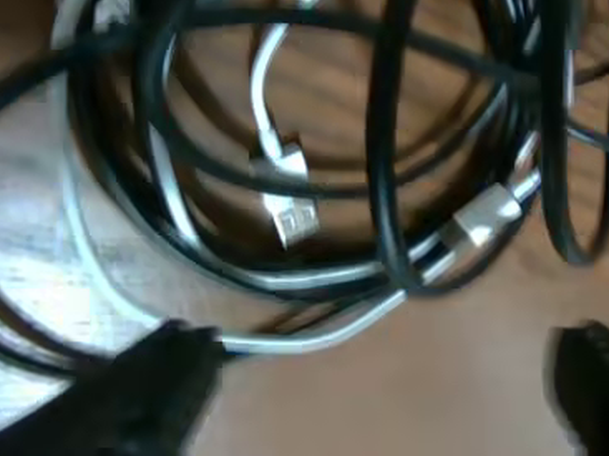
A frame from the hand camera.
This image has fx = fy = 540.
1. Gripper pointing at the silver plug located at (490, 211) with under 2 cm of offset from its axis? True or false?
false
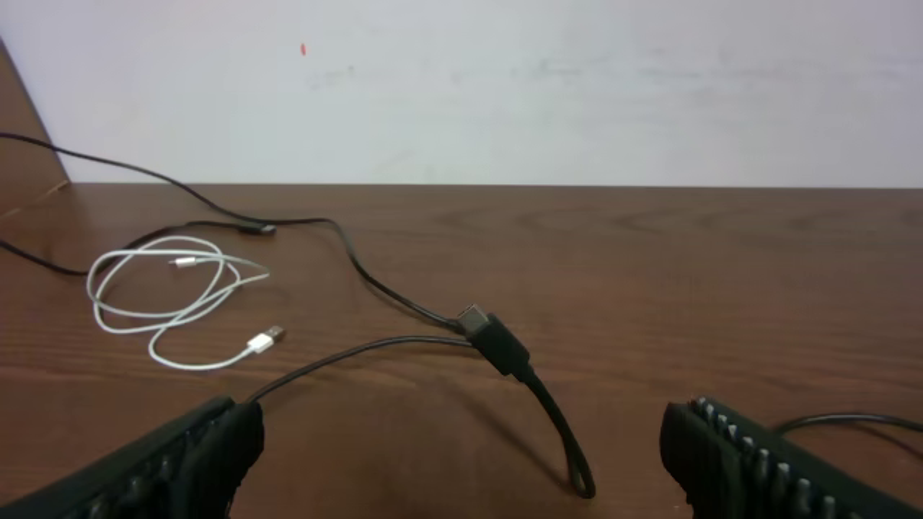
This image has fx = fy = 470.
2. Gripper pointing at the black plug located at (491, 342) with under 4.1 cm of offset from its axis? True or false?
true
